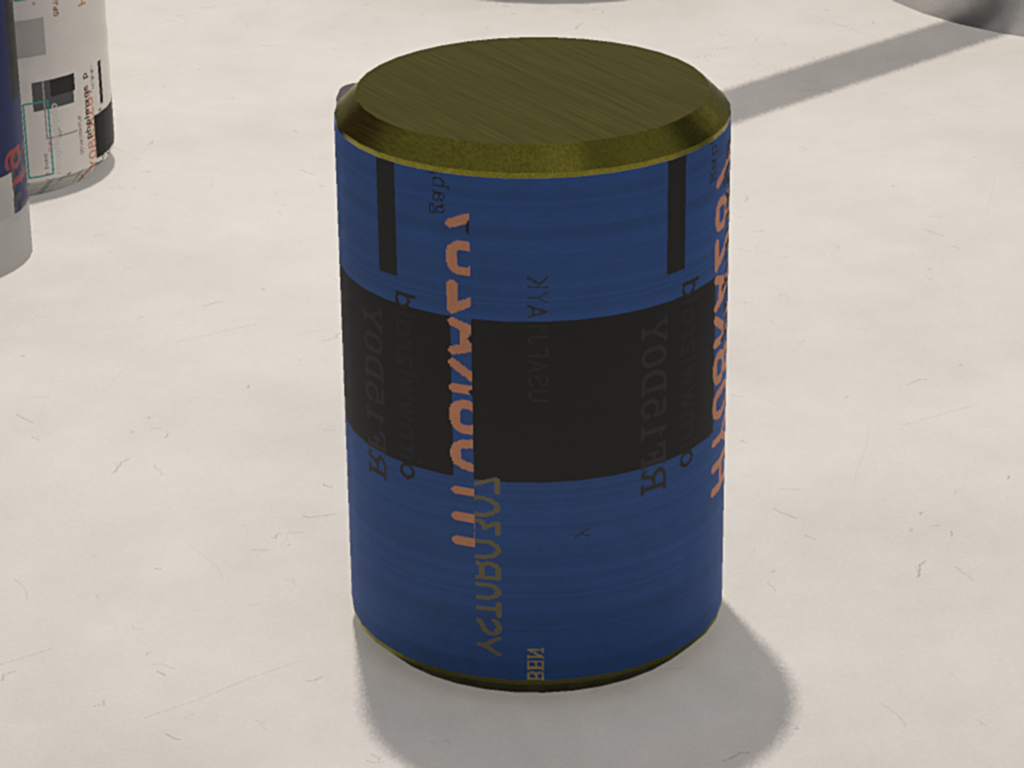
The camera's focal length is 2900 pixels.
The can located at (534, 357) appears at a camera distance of 52 cm.
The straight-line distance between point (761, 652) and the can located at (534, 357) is 9 cm.
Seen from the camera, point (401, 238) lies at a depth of 52 cm.
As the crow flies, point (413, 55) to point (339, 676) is 12 cm.
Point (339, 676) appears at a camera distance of 56 cm.
